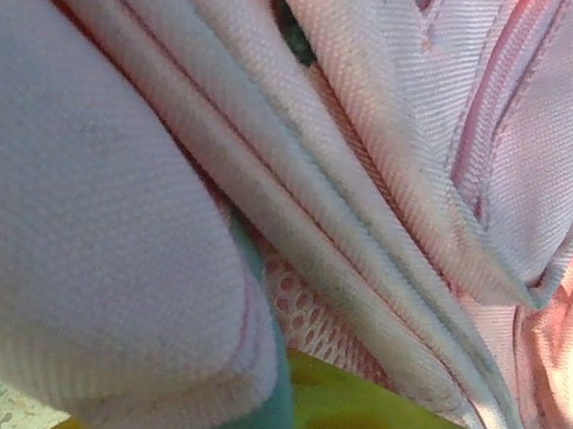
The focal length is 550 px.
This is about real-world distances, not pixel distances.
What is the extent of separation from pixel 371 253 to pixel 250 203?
0.092ft

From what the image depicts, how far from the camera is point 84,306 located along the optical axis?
54 mm

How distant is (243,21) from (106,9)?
0.02 m

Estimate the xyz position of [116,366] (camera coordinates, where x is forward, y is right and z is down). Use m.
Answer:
(0.056, -0.018, 0.016)

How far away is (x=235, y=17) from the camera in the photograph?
0.08 meters

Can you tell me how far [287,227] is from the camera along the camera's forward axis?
9.5cm

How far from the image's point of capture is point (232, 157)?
8.5 centimetres

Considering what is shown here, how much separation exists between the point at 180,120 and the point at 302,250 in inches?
1.31

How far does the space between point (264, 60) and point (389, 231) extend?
4.3cm

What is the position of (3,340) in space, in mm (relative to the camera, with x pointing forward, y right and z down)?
(53, -28, 12)

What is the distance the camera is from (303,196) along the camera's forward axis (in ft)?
0.31

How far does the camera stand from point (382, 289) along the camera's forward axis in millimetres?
110

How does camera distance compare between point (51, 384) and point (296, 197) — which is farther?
point (296, 197)

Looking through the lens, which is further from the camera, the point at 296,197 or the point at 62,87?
the point at 296,197

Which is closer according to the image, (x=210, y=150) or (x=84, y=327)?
(x=84, y=327)

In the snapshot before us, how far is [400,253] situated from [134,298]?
6.6cm

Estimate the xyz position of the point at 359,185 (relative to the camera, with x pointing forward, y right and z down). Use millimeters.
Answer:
(100, 13, -5)

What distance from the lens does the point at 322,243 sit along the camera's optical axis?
3.93 inches

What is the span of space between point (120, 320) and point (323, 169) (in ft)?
0.17

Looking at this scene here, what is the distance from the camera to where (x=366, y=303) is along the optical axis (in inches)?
4.31

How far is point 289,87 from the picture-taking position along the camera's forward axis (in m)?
0.09
